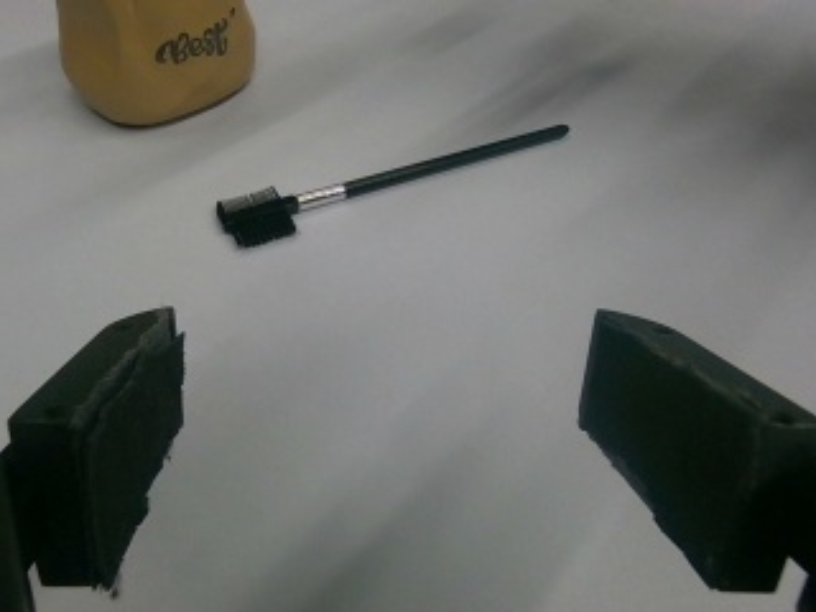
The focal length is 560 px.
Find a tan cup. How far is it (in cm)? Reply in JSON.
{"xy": [156, 54], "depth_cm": 21.9}
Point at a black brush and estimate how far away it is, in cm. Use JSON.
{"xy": [256, 212], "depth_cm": 21.2}
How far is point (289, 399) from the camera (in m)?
0.17
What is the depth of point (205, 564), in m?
0.14
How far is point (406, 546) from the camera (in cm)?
14.6
